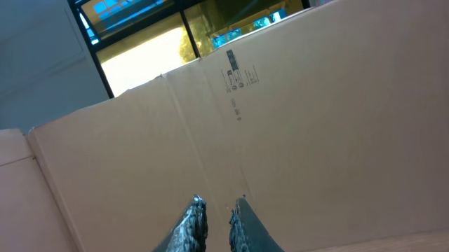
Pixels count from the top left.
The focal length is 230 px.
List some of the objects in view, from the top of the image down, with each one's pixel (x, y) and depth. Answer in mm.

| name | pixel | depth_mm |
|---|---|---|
| black framed window | [130, 43] | 2748 |
| brown cardboard sheet | [331, 120] | 699 |
| brown cardboard sheet | [31, 220] | 962 |

